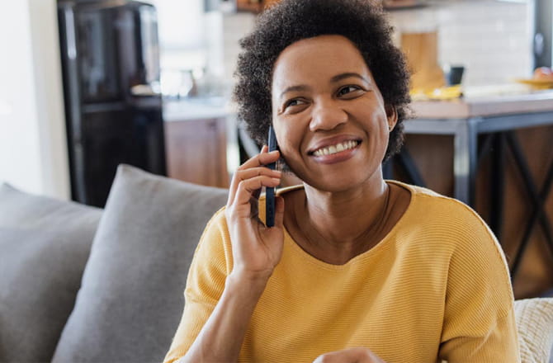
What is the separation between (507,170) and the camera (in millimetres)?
3082

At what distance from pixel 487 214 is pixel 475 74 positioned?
3.11 metres

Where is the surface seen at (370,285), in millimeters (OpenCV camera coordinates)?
(157, 175, 1154)

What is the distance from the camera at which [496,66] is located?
5.87m

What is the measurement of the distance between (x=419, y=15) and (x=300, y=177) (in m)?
5.07

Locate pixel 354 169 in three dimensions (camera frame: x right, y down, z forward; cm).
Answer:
(13, -2, 115)

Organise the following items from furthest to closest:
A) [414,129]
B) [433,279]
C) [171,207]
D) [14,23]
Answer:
[14,23]
[414,129]
[171,207]
[433,279]

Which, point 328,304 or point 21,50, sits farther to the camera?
point 21,50

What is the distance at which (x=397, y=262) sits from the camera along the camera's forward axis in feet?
3.74

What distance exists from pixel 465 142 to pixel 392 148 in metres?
1.10

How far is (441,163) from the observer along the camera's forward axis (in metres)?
2.89

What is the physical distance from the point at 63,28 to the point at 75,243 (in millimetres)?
2263

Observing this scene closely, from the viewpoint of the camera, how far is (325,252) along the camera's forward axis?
1.23m

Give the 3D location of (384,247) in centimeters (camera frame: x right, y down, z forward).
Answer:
(18, 11, 117)

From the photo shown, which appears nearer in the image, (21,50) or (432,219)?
(432,219)

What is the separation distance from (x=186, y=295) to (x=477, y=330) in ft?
1.72

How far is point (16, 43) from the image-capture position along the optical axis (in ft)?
12.2

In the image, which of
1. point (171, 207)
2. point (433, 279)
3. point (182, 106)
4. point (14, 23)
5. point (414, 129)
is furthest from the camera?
point (182, 106)

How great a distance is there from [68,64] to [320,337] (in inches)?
122

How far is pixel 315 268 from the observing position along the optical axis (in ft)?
3.94

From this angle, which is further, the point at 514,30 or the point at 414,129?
the point at 514,30

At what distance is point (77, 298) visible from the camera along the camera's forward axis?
176 centimetres

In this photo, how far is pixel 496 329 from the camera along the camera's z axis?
3.53ft
